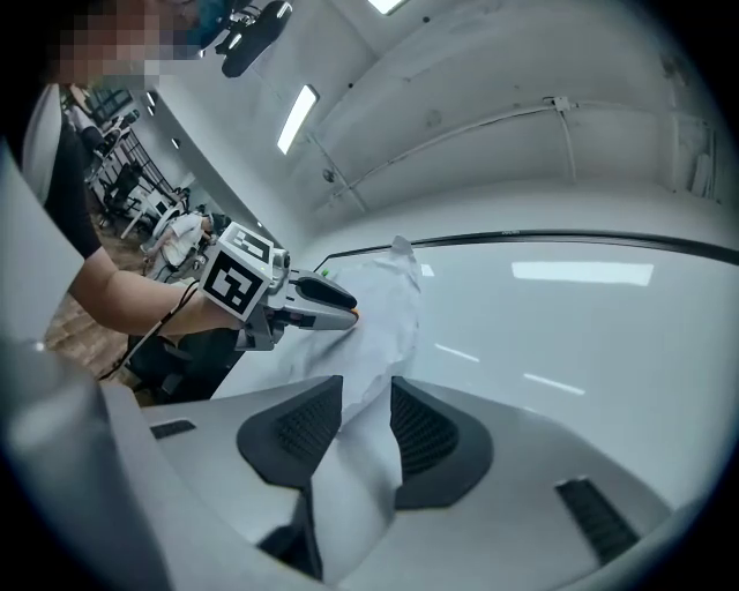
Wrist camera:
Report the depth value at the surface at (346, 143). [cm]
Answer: 176.2 centimetres
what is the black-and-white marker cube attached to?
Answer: the gripper device by the person's hand
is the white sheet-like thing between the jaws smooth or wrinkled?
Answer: wrinkled
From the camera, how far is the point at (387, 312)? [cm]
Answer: 24.0 centimetres
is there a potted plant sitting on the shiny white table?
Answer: no, there's no potted plant on the table.
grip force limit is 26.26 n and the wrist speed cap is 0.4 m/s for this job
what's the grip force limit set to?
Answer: the grip force limit is 26.26 n.
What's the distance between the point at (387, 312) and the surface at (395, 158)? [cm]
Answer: 194.8 centimetres
